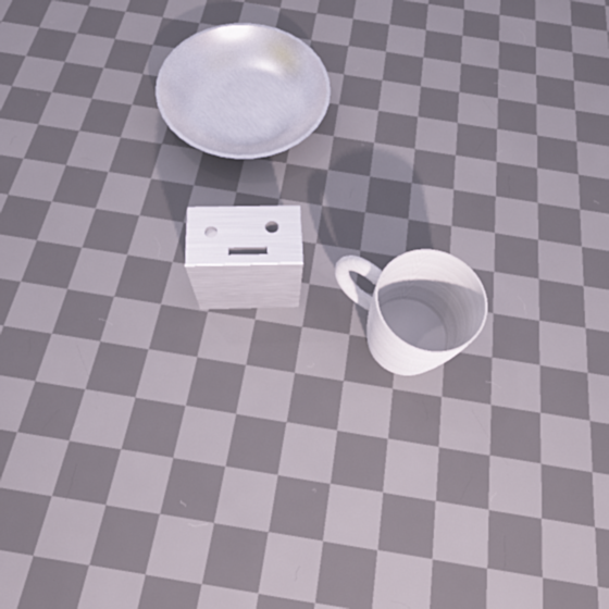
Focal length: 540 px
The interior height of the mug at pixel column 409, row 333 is 7 cm.
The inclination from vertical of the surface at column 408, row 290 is 7°.
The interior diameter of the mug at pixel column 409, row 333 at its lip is 7 cm.
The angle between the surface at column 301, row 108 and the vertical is 60°.
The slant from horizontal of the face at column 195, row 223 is 0°.
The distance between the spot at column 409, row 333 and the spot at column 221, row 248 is 16 cm.
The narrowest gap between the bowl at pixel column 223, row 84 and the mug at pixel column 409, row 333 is 12 cm.
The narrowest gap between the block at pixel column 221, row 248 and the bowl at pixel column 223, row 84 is 8 cm.
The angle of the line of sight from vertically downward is 22°.
